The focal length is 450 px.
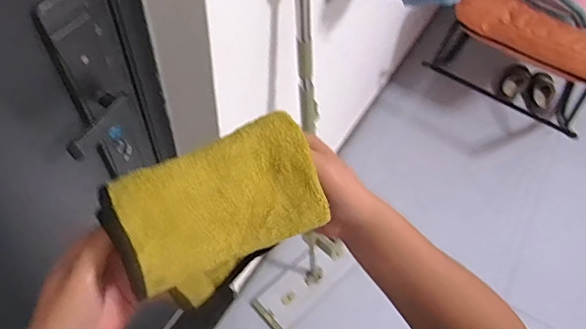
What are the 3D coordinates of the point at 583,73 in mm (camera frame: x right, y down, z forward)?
(1056, -333, 1650)

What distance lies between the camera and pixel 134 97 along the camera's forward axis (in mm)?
780

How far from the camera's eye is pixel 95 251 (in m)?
0.304

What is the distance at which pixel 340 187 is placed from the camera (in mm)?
370

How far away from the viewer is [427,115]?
214.9cm

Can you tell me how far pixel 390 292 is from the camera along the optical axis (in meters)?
0.420

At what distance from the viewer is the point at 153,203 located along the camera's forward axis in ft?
1.009

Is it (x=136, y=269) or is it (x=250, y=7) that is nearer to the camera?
(x=136, y=269)

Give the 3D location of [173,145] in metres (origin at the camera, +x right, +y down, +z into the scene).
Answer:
(-0.249, -0.039, 0.949)

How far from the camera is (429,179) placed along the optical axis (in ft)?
7.532

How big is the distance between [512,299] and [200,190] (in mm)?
2408

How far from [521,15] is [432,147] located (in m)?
0.770

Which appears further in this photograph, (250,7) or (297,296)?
(297,296)

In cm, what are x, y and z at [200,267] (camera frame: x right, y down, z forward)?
(-6.3, 7.0, 31.0)

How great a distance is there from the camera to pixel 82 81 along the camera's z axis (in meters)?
0.643

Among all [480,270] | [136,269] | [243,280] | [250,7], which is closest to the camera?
[136,269]

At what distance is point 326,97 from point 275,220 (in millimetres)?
1592

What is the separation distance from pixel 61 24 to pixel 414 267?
1.653ft

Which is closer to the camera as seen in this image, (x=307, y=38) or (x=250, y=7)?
(x=250, y=7)

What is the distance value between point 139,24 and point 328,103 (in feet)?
4.127

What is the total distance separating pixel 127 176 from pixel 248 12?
497mm

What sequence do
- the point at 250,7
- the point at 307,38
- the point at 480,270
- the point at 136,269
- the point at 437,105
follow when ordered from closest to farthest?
the point at 136,269, the point at 250,7, the point at 307,38, the point at 437,105, the point at 480,270

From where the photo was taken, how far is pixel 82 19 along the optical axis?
0.594 metres
